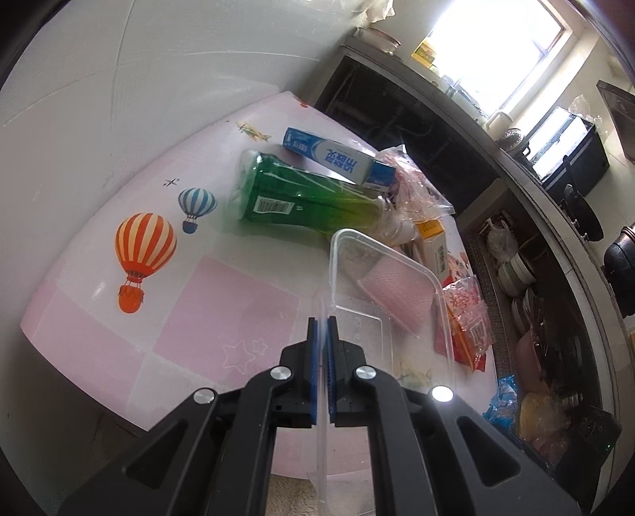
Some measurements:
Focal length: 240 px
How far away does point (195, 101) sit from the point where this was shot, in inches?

10.8 in

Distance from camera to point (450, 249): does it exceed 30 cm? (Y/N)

Y

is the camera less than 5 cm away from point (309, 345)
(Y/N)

N

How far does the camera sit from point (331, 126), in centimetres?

54.8 cm

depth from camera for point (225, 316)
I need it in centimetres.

18.1 cm

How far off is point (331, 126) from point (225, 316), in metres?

0.553 m

